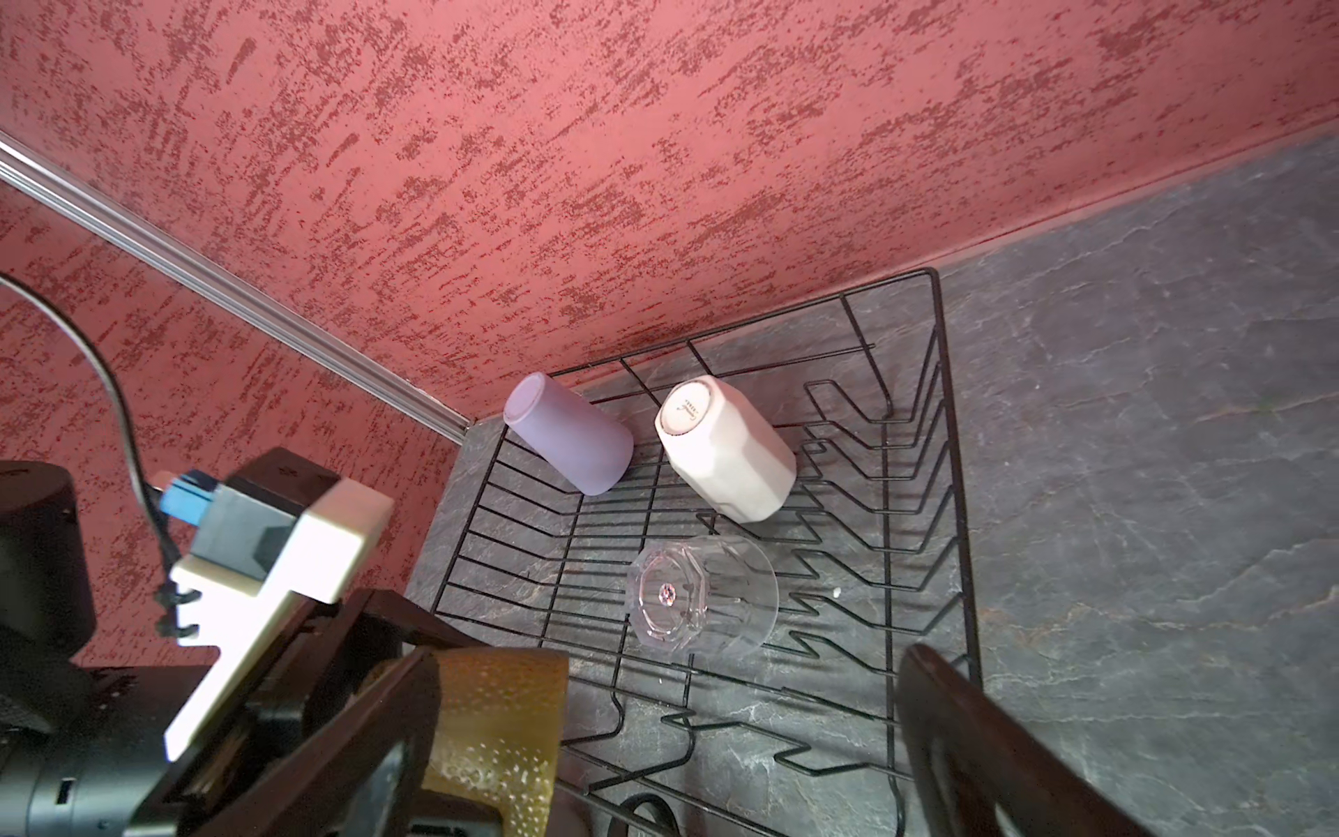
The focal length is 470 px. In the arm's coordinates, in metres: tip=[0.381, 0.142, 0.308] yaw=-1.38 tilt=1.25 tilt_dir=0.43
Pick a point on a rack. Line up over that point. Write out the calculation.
Rack: at (764, 739)
Spot straight below the gripper: (950, 778)
Offset right in the picture ≈ -0.115 m
Offset up in the picture ≈ 0.027 m
Picture right, in the arm's axes = (cos(yaw), sin(yaw)) = (cos(-1.38), sin(-1.38)) = (0.190, -0.982)
Picture up, in the arm's axes = (-sin(yaw), cos(yaw)) = (0.982, 0.190)
Move = offset right * picture right + offset up * picture up = -0.115 * (0.190, -0.982) + 0.027 * (0.982, 0.190) = (0.005, 0.118) m
Target = tip + move = (0.381, 0.142) + (0.005, 0.118) = (0.386, 0.260) m
Distance to move = sqrt(0.005^2 + 0.118^2) = 0.118 m
Already lined up (within 0.02 m)? 0.118 >= 0.02, so no
